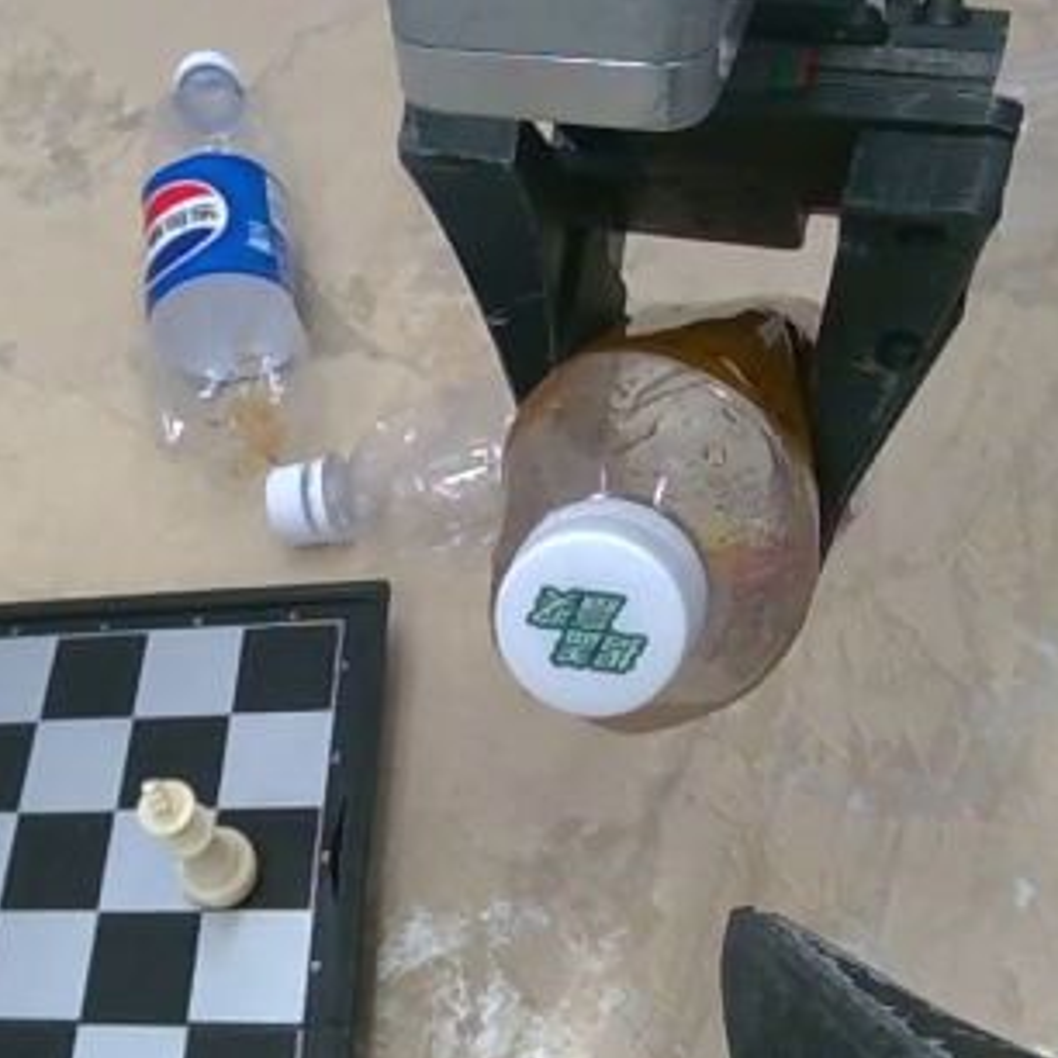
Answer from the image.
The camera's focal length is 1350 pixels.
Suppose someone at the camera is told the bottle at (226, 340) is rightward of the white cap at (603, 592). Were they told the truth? No
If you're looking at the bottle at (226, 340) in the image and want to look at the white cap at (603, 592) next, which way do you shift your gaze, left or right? Right
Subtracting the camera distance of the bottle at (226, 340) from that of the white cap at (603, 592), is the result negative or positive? Negative
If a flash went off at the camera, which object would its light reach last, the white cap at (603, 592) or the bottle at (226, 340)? The bottle
